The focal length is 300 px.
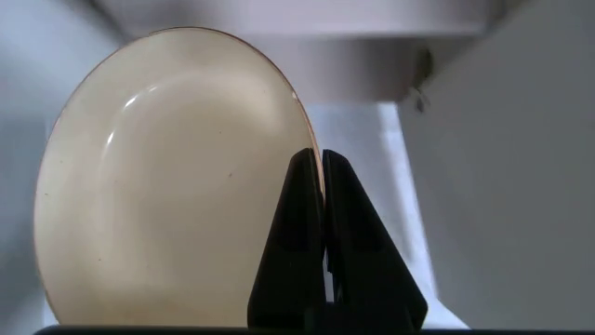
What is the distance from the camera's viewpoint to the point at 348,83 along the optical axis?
62.7 cm

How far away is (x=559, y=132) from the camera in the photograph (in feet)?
0.884

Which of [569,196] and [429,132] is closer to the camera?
[569,196]

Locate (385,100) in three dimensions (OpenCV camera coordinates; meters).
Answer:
(0.184, -0.137, 0.624)

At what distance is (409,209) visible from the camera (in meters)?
0.729

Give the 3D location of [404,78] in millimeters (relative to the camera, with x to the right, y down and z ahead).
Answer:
(208, -168, 579)

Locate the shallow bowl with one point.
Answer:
(177, 186)

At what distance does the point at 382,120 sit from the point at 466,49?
36.7 centimetres

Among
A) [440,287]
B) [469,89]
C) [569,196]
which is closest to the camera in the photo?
[569,196]

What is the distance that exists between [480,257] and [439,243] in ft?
0.396

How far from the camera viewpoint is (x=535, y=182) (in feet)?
1.000

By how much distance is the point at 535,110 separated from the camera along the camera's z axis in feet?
0.949

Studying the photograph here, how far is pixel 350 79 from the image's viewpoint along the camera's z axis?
24.66 inches

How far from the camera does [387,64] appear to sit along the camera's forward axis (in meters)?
0.625

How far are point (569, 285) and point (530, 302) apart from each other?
0.069m

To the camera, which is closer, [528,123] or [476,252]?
[528,123]

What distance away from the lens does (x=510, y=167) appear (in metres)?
0.334

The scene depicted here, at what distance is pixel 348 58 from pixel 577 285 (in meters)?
0.505
